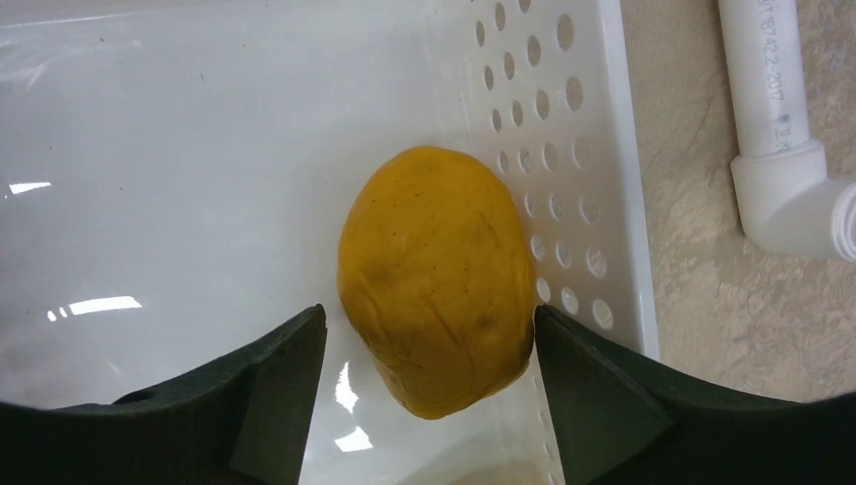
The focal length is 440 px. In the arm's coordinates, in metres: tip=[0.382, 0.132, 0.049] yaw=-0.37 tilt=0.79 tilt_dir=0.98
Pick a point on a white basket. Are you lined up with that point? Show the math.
White basket: at (206, 120)
Going straight down, the gripper lands at: (430, 325)
Error right in the image ≈ -0.075 m
Error up in the image ≈ 0.071 m
Image right, in the arm's axes = (cos(yaw), sin(yaw)) = (cos(-0.37), sin(-0.37)) = (0.932, -0.362)
Image up, in the arm's axes = (-sin(yaw), cos(yaw)) = (0.362, 0.932)
Move = error right · image right + error up · image up = -0.075 · (0.932, -0.362) + 0.071 · (0.362, 0.932) = (-0.044, 0.093) m
Goal = tip + move = (0.382, 0.132) + (-0.044, 0.093) = (0.338, 0.225) m
Length of the move = √((-0.044)² + 0.093²) = 0.103 m
Lined up (within 0.02 m)? 0.103 ≥ 0.02, so no
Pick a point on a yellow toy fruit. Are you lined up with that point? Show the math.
Yellow toy fruit: at (435, 267)
Going straight down, the gripper lands at: (430, 325)
Error right in the image ≈ -0.005 m
Error up in the image ≈ 0.023 m
Image right, in the arm's axes = (cos(yaw), sin(yaw)) = (cos(-0.37), sin(-0.37)) = (0.932, -0.362)
Image up, in the arm's axes = (-sin(yaw), cos(yaw)) = (0.362, 0.932)
Move = error right · image right + error up · image up = -0.005 · (0.932, -0.362) + 0.023 · (0.362, 0.932) = (0.004, 0.023) m
Goal = tip + move = (0.382, 0.132) + (0.004, 0.023) = (0.386, 0.155) m
Length of the move = √(0.004² + 0.023²) = 0.023 m
Lined up (within 0.02 m)? 0.023 ≥ 0.02, so no
